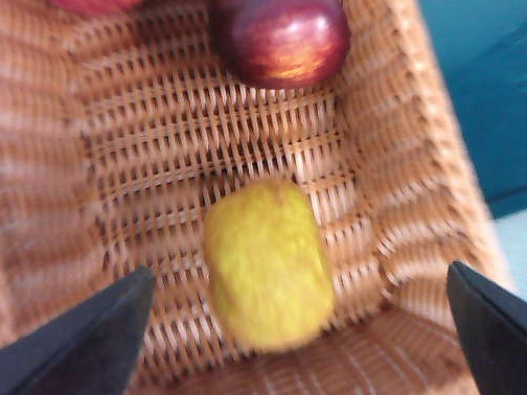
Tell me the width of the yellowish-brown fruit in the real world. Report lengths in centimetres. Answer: 4.8cm
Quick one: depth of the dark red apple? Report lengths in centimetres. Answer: 20.2cm
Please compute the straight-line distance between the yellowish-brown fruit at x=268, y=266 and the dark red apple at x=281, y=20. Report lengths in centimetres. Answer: 10.3cm
